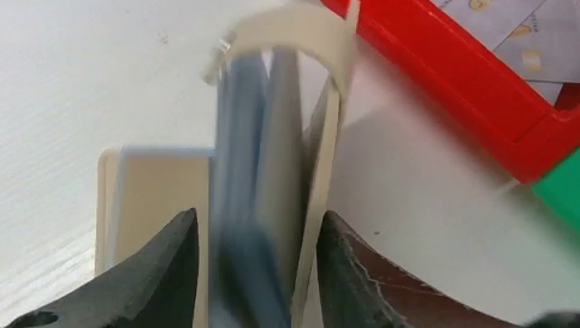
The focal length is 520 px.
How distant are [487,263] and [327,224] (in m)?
0.119

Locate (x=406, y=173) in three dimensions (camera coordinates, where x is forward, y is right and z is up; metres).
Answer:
(0.234, 0.051, -0.004)

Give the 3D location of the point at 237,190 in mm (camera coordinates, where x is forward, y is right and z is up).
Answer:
(144, -15, -7)

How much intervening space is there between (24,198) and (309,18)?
145 mm

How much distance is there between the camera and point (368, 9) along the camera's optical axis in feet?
0.731

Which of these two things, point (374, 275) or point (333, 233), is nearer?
point (374, 275)

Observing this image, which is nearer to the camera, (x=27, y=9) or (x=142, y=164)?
(x=142, y=164)

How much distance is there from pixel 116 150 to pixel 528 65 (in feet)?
0.637

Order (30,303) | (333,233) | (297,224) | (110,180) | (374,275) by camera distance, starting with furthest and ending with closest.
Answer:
(110,180)
(30,303)
(297,224)
(333,233)
(374,275)

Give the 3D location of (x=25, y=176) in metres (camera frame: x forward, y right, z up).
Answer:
(0.216, -0.113, -0.005)

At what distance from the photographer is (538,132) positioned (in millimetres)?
201

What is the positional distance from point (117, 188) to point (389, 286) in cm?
15.4

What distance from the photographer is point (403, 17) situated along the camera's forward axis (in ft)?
0.711

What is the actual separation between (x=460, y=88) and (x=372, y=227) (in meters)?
0.067

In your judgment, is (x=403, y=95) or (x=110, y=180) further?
(x=403, y=95)

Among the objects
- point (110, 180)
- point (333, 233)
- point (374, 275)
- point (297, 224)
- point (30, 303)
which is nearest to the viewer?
point (374, 275)

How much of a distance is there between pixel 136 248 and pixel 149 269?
4.52 inches

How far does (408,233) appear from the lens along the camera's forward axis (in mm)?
223

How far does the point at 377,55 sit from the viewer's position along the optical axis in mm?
257

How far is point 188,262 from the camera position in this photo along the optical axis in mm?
118

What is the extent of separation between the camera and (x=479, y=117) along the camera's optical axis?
0.211m

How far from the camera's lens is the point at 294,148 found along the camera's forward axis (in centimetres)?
15.4

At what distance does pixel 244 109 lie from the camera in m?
0.148
